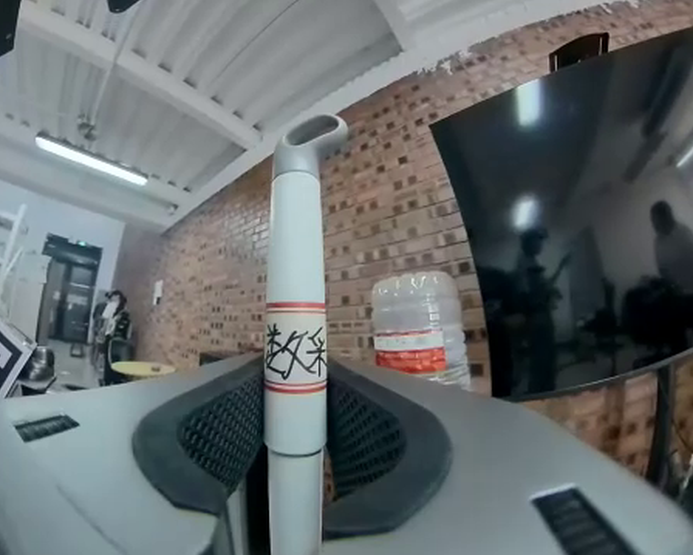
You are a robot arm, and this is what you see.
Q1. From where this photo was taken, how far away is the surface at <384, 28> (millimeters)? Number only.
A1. 1093

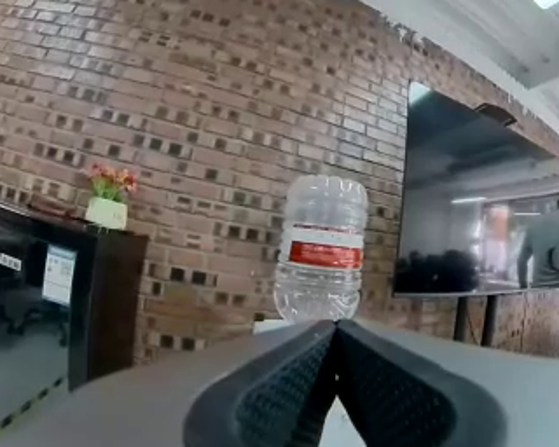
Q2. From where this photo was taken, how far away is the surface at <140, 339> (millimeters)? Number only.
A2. 931

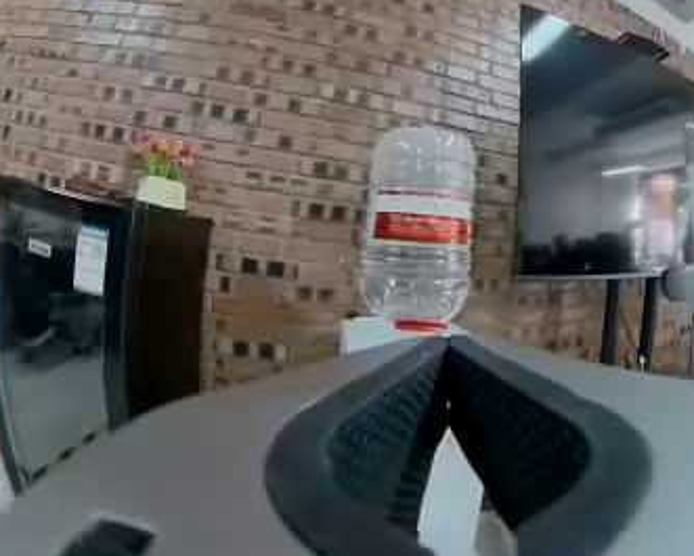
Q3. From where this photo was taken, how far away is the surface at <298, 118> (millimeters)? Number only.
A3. 930

